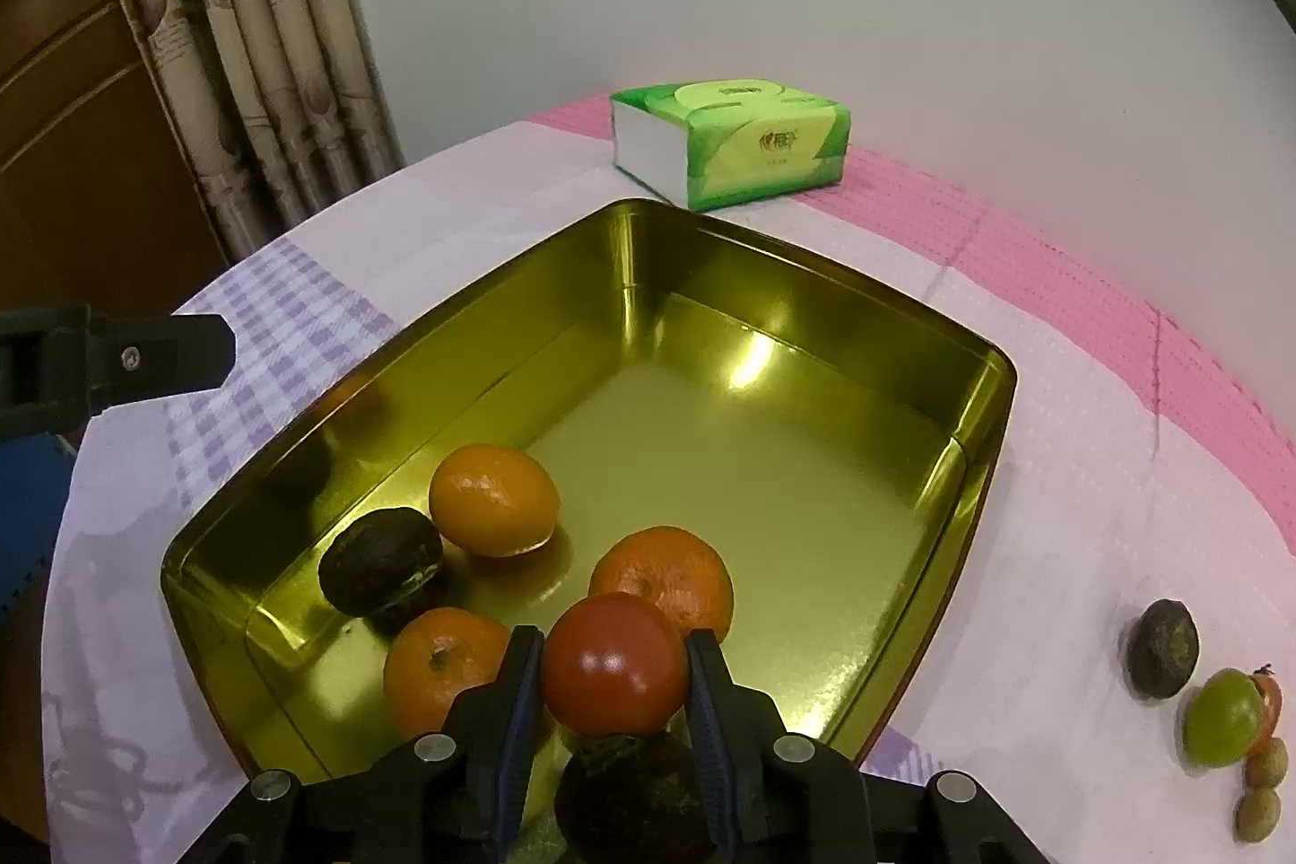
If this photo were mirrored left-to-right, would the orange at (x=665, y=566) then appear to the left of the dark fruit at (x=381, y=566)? yes
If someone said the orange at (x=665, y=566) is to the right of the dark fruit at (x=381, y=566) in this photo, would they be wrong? no
